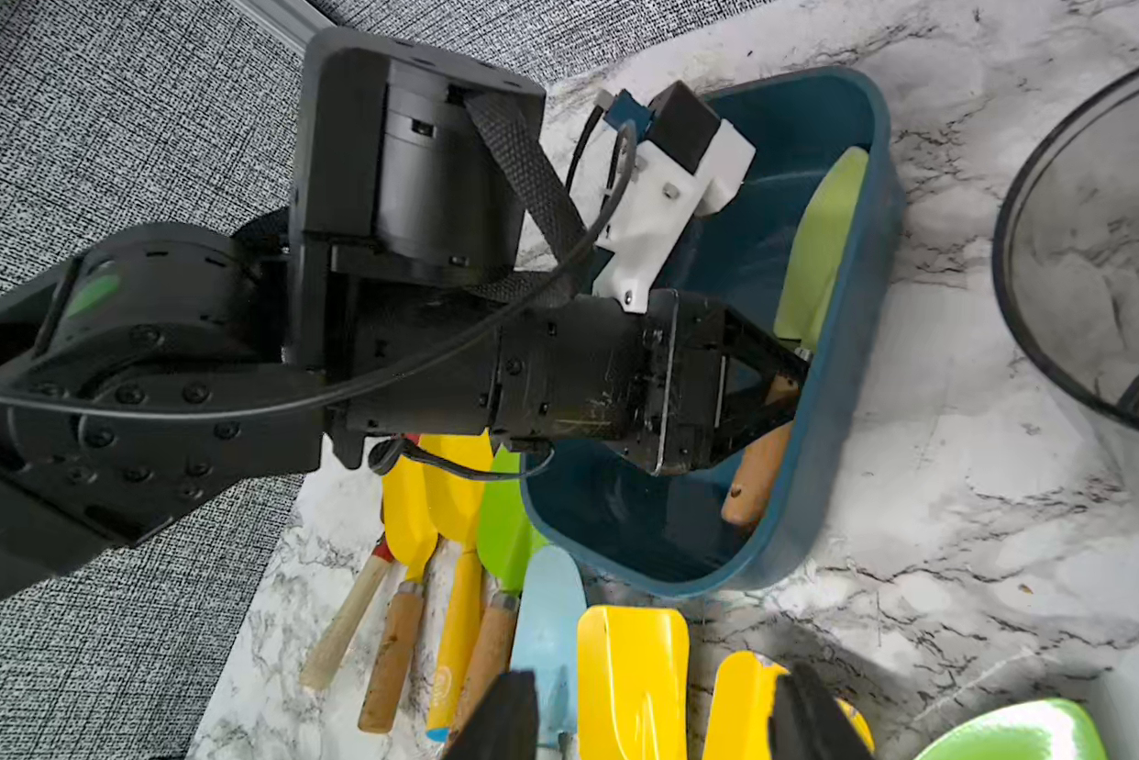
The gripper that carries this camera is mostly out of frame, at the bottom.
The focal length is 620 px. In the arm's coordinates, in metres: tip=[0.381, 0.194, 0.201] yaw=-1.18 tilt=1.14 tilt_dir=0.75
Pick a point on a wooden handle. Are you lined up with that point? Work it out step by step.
Wooden handle: pixel (409, 600)
Where the gripper would land if it went straight down: (964, 746)
Gap right in the picture ≈ -0.356 m
Gap up in the picture ≈ 0.086 m
Picture right, in the arm's axes = (cos(yaw), sin(yaw)) = (cos(-1.18), sin(-1.18)) = (0.381, -0.925)
Picture up, in the arm's axes = (-sin(yaw), cos(yaw)) = (0.925, 0.381)
Move = gap right × picture right + gap up × picture up = -0.356 × (0.381, -0.925) + 0.086 × (0.925, 0.381) = (-0.056, 0.362) m
Target = tip + move = (0.381, 0.194) + (-0.056, 0.362) = (0.325, 0.556) m
Length of the move = √((-0.056)² + 0.362²) = 0.366 m
Lined up (within 0.02 m)? 0.366 ≥ 0.02, so no
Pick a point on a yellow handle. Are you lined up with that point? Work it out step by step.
Yellow handle: pixel (469, 574)
Where the gripper would land if it went straight down: (964, 746)
Gap right in the picture ≈ -0.291 m
Gap up in the picture ≈ 0.095 m
Picture right, in the arm's axes = (cos(yaw), sin(yaw)) = (cos(-1.18), sin(-1.18)) = (0.381, -0.925)
Picture up, in the arm's axes = (-sin(yaw), cos(yaw)) = (0.925, 0.381)
Move = gap right × picture right + gap up × picture up = -0.291 × (0.381, -0.925) + 0.095 × (0.925, 0.381) = (-0.023, 0.305) m
Target = tip + move = (0.381, 0.194) + (-0.023, 0.305) = (0.358, 0.499) m
Length of the move = √((-0.023)² + 0.305²) = 0.306 m
Lined up (within 0.02 m)? 0.306 ≥ 0.02, so no
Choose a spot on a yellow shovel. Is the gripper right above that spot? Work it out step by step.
Yellow shovel: pixel (629, 639)
Where the gripper would land if it went straight down: (964, 746)
Gap right in the picture ≈ -0.146 m
Gap up in the picture ≈ 0.044 m
Picture right, in the arm's axes = (cos(yaw), sin(yaw)) = (cos(-1.18), sin(-1.18)) = (0.381, -0.925)
Picture up, in the arm's axes = (-sin(yaw), cos(yaw)) = (0.925, 0.381)
Move = gap right × picture right + gap up × picture up = -0.146 × (0.381, -0.925) + 0.044 × (0.925, 0.381) = (-0.015, 0.152) m
Target = tip + move = (0.381, 0.194) + (-0.015, 0.152) = (0.366, 0.346) m
Length of the move = √((-0.015)² + 0.152²) = 0.153 m
Lined up (within 0.02 m)? 0.153 ≥ 0.02, so no
